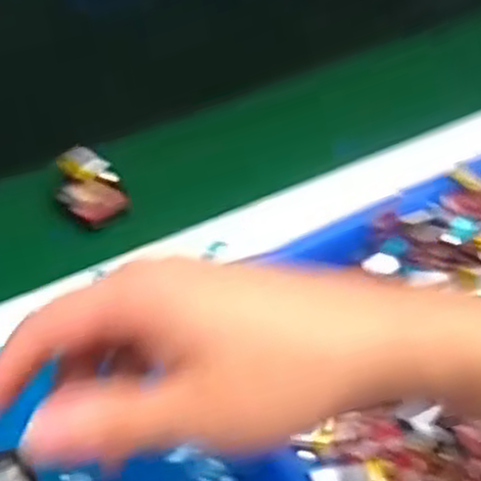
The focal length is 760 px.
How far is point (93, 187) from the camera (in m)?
0.472
